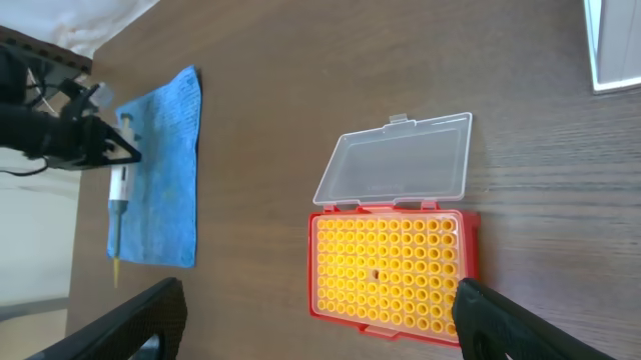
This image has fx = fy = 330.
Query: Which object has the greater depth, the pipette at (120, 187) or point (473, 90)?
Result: The pipette at (120, 187)
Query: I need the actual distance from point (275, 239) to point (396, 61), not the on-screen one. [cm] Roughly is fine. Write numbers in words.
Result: Twenty-three centimetres
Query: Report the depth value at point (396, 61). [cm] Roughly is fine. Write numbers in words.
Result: Thirty-one centimetres
